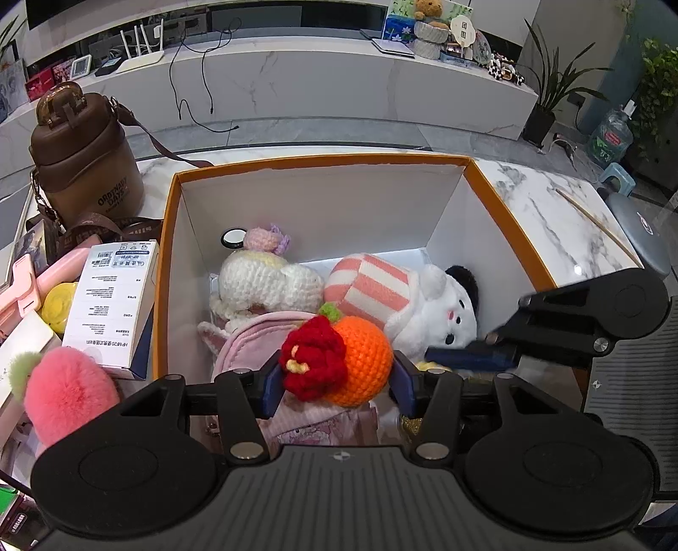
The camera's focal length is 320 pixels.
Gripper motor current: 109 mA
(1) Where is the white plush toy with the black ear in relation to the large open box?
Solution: The white plush toy is inside the large open box.
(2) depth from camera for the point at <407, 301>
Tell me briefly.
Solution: Roughly 19.5 centimetres.
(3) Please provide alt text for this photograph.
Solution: A black gripper holds a knitted orange item with a red flower above an open box of soft toys on a marble-patterned table.
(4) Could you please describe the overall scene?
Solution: A black gripper is positioned over an open box with orange edges that contains soft toys and a pink pouch. A brown bottle with a strap and various small items lie to the left of the box. In the background, there is a long white cabinet with a marble pattern, along with several green plants.
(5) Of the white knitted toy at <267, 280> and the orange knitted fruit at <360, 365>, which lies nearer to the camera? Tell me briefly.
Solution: The orange knitted fruit is in front.
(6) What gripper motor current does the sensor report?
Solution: 109 mA
